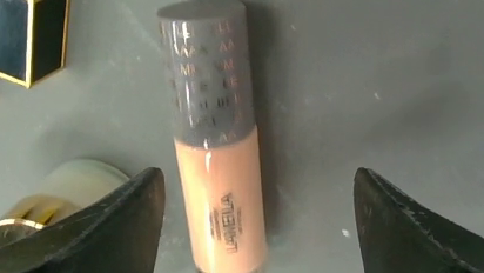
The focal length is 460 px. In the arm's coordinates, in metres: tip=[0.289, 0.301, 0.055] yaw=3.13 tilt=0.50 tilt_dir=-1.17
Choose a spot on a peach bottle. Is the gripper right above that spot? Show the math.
Peach bottle: pixel (217, 148)
Going straight down, the gripper lands at: (280, 127)
Error right in the picture ≈ -0.017 m
Error up in the picture ≈ 0.002 m
Picture right, in the arm's axes = (cos(yaw), sin(yaw)) = (cos(3.13), sin(3.13)) = (-1.000, 0.012)
Picture up, in the arm's axes = (-sin(yaw), cos(yaw)) = (-0.012, -1.000)
Move = error right × picture right + error up × picture up = -0.017 × (-1.000, 0.012) + 0.002 × (-0.012, -1.000) = (0.017, -0.002) m
Goal = tip + move = (0.289, 0.301) + (0.017, -0.002) = (0.306, 0.299) m
Length of the move = √(0.017² + (-0.002)²) = 0.017 m
Lined up (within 0.02 m)? 0.017 < 0.02, so yes
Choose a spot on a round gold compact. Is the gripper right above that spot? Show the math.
Round gold compact: pixel (59, 195)
Going straight down, the gripper lands at: (280, 127)
Error right in the picture ≈ -0.092 m
Error up in the picture ≈ -0.033 m
Picture right, in the arm's axes = (cos(yaw), sin(yaw)) = (cos(3.13), sin(3.13)) = (-1.000, 0.012)
Picture up, in the arm's axes = (-sin(yaw), cos(yaw)) = (-0.012, -1.000)
Move = error right × picture right + error up × picture up = -0.092 × (-1.000, 0.012) + (-0.033) × (-0.012, -1.000) = (0.092, 0.032) m
Goal = tip + move = (0.289, 0.301) + (0.092, 0.032) = (0.381, 0.333) m
Length of the move = √(0.092² + 0.032²) = 0.097 m
Lined up (within 0.02 m)? 0.097 ≥ 0.02, so no
